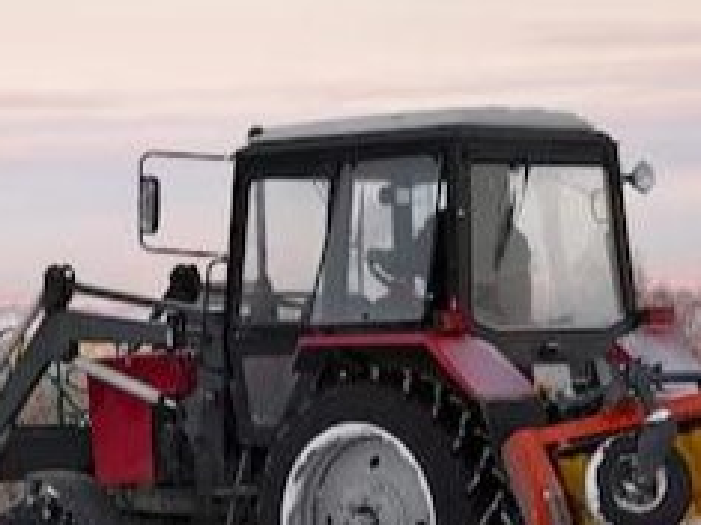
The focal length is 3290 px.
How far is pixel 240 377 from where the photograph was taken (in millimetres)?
15876

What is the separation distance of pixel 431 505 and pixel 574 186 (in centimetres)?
199

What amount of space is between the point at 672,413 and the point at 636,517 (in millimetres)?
524

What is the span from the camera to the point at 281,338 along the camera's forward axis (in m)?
15.7

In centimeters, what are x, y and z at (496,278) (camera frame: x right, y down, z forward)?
(68, 8, 1532)

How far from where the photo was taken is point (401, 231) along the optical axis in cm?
1539

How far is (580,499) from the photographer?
14103mm

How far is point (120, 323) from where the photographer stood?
16528 mm

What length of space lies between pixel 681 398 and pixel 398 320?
1.46m

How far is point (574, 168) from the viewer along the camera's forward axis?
15.8 metres

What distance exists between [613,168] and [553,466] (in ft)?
7.58

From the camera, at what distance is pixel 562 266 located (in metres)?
15.7

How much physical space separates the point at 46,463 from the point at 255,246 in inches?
72.4

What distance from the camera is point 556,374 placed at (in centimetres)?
1528

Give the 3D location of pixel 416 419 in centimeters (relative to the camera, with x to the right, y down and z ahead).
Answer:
(29, 70, 1467)

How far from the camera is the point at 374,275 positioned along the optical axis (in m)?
15.4

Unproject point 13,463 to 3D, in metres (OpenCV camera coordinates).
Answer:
(-1.72, 1.03, 16.83)

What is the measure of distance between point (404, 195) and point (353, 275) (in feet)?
1.49
